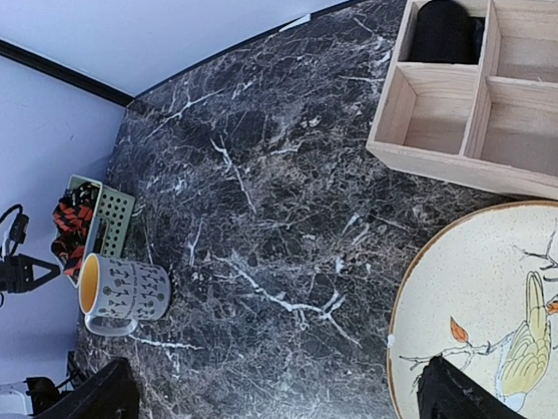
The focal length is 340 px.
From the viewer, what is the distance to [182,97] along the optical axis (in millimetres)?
616

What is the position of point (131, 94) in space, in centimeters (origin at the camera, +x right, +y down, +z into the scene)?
(-41.4, -32.2, 86.9)

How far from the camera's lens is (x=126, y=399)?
85mm

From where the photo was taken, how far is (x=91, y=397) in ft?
0.22

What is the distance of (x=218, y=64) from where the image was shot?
0.56 m

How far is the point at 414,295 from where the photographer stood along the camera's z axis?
0.788ft

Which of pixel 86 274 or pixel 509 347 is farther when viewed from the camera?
pixel 86 274

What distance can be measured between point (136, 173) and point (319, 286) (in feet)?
1.66

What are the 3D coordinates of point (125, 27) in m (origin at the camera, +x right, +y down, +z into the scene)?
(-0.297, -0.352, 0.556)

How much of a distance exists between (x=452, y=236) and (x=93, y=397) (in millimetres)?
239

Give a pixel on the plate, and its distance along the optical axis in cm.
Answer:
(507, 309), 20.0 cm

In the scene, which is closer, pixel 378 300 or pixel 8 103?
pixel 378 300

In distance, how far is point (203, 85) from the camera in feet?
1.88

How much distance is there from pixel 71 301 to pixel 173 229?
0.52m

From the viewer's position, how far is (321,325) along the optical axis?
311mm

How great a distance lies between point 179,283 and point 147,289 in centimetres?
4.8

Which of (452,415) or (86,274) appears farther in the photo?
(86,274)

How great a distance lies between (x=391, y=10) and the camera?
341mm
